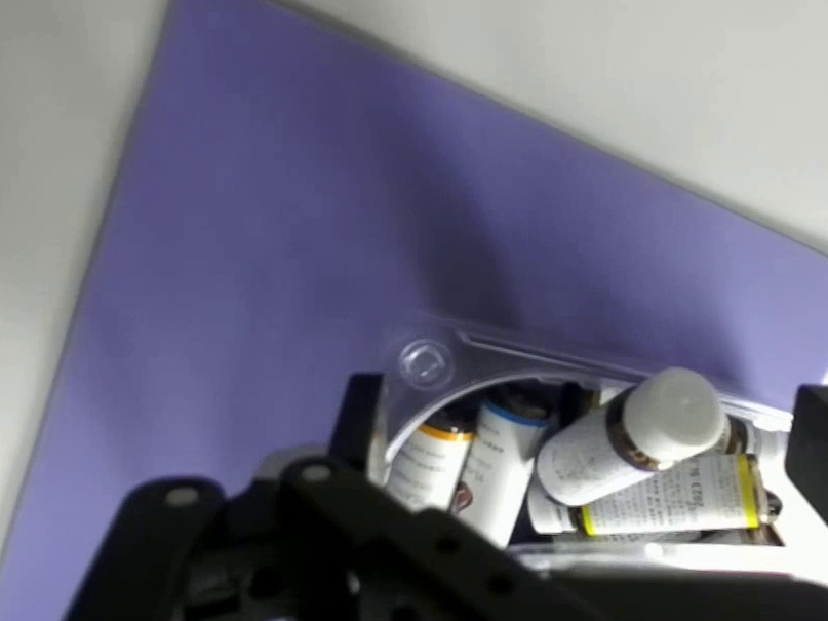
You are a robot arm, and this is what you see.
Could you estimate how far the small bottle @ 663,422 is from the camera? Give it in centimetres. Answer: 20.6 cm.
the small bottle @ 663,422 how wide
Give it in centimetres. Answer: 2.4 cm.
